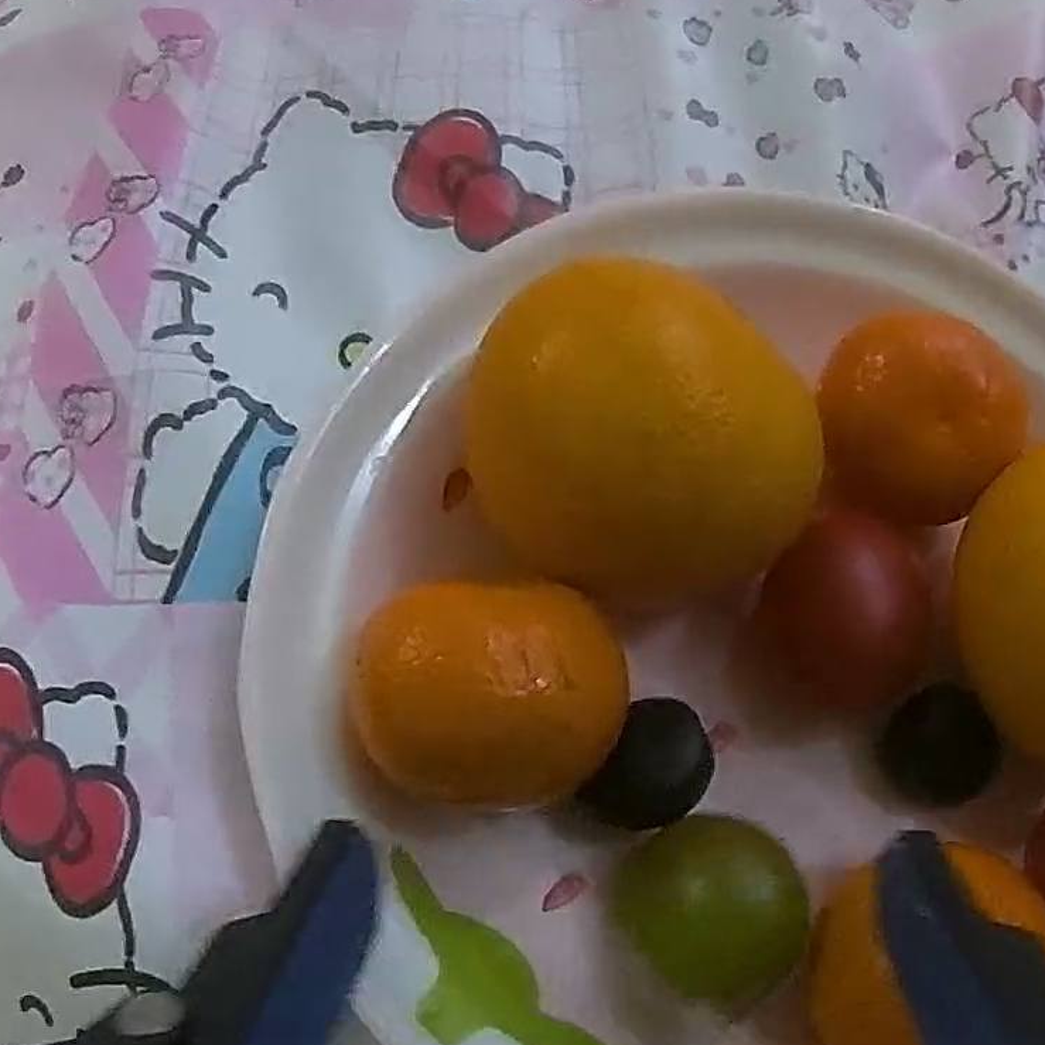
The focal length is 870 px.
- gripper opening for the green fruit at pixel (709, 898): 29 millimetres
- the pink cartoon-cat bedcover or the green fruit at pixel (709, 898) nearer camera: The green fruit
